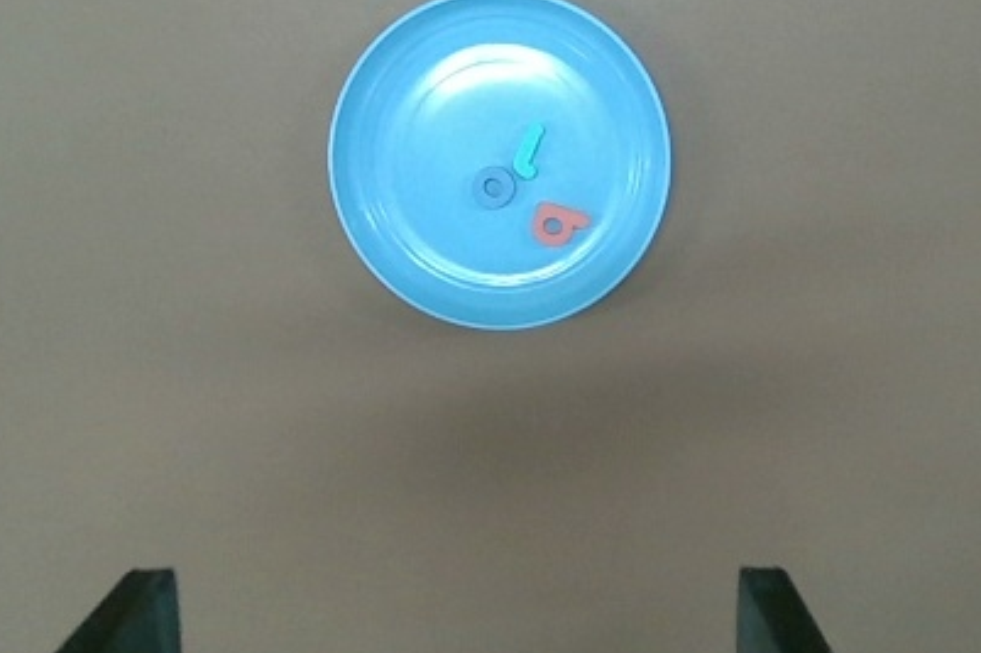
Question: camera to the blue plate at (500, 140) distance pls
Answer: 563 mm.

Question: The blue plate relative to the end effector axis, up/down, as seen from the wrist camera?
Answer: Up 80 mm.

